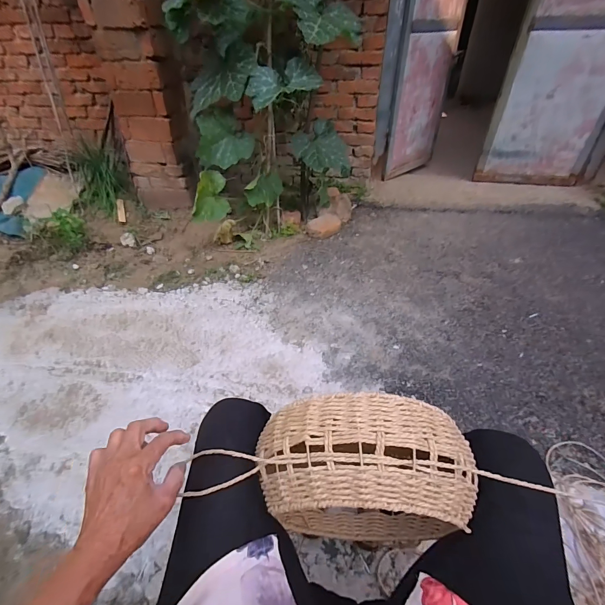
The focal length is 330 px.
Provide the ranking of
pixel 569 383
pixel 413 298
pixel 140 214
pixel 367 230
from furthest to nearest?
pixel 140 214 → pixel 367 230 → pixel 413 298 → pixel 569 383

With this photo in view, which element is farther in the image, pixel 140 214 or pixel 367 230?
pixel 140 214

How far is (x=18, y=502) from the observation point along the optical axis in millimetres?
833

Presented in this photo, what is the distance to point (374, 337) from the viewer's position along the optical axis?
1.280 m

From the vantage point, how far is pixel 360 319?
135.9 centimetres

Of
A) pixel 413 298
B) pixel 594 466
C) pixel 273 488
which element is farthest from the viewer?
pixel 413 298

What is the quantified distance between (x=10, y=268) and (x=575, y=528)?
2.446 meters

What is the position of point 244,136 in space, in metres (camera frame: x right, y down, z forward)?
(-0.268, -0.772, 1.523)

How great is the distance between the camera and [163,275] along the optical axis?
1.634 m

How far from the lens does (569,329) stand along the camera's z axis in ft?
4.403

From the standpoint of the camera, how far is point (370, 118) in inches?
80.67

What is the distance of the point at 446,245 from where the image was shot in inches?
71.51

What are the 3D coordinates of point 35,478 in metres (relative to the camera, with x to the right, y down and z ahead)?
(-0.720, 0.475, 0.883)

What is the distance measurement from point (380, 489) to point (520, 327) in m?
1.288

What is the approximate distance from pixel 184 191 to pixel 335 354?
153.2 cm

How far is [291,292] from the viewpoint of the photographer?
1.481m

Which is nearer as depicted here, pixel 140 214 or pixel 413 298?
pixel 413 298

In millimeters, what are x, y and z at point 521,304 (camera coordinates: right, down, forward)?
(984, 11, 1467)

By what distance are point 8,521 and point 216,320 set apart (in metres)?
0.800

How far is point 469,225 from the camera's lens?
6.453ft

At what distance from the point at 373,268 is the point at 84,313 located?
1.322 meters

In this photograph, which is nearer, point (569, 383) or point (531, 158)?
point (569, 383)

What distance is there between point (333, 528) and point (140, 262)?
1.613 m
